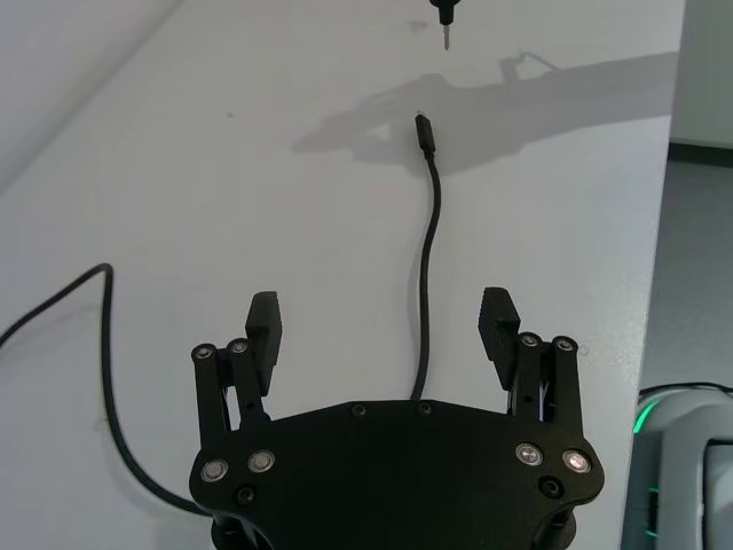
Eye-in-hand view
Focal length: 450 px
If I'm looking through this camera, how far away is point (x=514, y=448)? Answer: Around 108 millimeters.
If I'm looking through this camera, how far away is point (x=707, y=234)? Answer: Around 1093 millimeters.
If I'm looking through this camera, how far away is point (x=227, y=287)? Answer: Around 332 millimeters.
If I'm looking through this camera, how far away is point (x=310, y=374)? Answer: Around 278 millimeters.
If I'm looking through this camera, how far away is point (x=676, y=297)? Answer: Around 1012 millimeters.
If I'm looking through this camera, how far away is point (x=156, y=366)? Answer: Around 308 millimeters.
